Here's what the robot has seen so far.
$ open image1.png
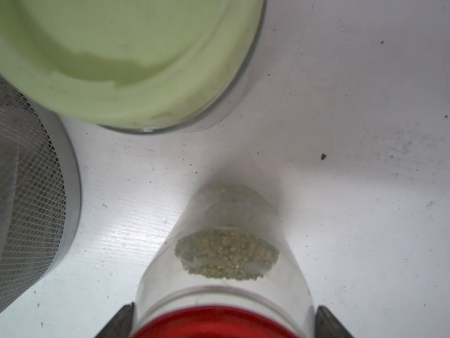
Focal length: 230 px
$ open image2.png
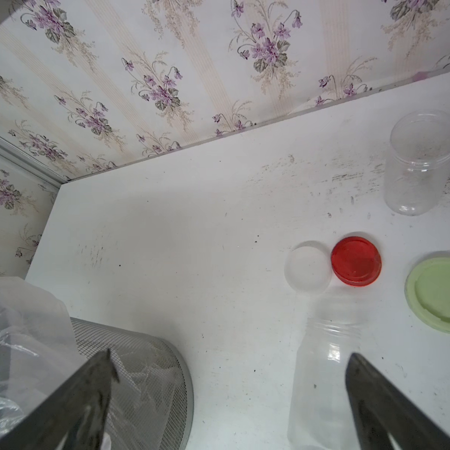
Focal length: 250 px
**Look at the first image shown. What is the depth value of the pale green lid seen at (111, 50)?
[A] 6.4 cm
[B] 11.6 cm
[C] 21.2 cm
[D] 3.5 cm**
A

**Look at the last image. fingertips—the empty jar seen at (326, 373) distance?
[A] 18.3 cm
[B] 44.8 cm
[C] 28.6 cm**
C

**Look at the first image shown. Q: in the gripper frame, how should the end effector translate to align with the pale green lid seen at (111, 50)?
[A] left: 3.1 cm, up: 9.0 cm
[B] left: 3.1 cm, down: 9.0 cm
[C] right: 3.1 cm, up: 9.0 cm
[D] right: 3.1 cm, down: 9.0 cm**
A

